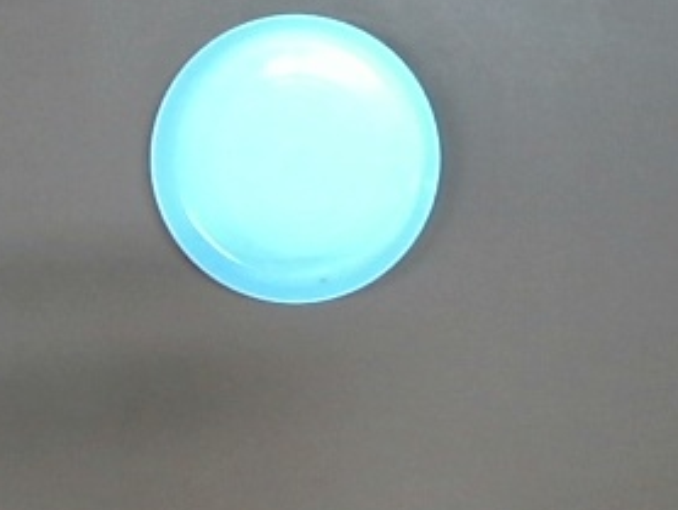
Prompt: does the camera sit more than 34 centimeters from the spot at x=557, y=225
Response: Yes

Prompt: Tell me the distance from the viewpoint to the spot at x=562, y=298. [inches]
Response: Approximately 25.1 inches.

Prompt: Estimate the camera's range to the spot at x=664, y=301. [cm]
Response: Close to 64.1 centimeters.

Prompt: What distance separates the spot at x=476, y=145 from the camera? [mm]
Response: I'd say 619 millimeters.

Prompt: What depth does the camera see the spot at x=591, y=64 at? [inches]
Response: Somewhere near 24.1 inches.

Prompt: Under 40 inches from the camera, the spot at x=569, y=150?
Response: Yes

